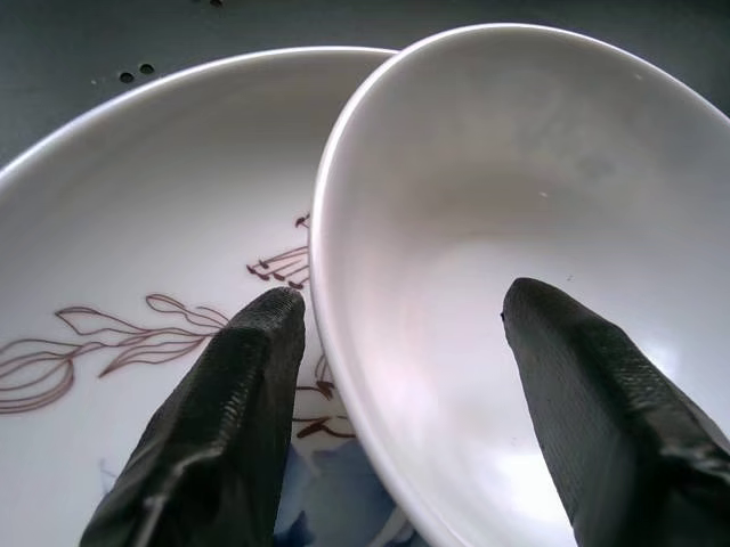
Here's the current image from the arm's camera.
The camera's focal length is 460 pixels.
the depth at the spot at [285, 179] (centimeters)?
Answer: approximately 14 centimeters
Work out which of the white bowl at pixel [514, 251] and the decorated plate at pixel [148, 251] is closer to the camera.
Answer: the decorated plate
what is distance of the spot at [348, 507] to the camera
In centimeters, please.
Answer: approximately 11 centimeters
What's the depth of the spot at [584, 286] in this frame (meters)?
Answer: approximately 0.15 meters
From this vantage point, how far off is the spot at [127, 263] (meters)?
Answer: approximately 0.12 meters
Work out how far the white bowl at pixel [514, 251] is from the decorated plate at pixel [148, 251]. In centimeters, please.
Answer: approximately 11 centimeters
